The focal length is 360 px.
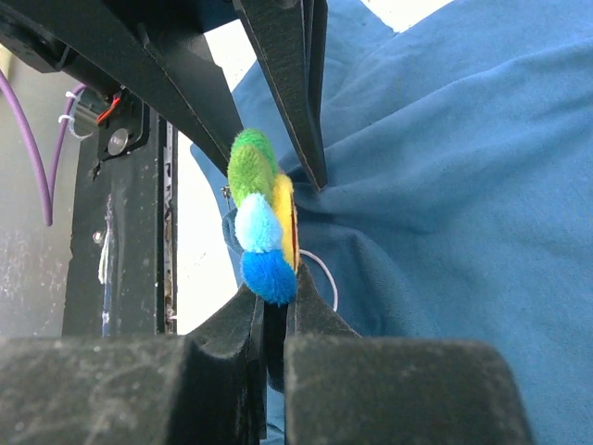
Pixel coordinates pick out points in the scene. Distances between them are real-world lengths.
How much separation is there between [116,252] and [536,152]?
1.117ft

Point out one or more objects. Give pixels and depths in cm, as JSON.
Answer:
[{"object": "brooch", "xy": [264, 233], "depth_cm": 9.3}]

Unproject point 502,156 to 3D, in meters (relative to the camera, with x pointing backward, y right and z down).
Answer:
(-0.190, 0.107, -0.036)

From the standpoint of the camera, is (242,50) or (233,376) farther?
(242,50)

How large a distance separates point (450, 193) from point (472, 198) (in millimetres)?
11

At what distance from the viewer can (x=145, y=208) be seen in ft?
1.112

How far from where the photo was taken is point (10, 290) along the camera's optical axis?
41.3 cm

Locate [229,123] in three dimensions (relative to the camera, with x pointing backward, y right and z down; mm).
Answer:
(-149, -29, -42)

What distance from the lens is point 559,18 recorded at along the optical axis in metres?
0.205

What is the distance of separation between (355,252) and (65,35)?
15.3 cm

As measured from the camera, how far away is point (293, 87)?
0.118 meters

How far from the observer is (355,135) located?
220mm

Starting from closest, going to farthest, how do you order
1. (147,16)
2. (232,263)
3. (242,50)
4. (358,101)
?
(147,16) → (358,101) → (232,263) → (242,50)

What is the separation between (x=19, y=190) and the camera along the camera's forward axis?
46.8 centimetres

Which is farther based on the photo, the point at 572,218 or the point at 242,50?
the point at 242,50

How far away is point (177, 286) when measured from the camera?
0.303 meters

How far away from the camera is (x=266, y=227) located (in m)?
0.093

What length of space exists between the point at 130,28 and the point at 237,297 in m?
0.081
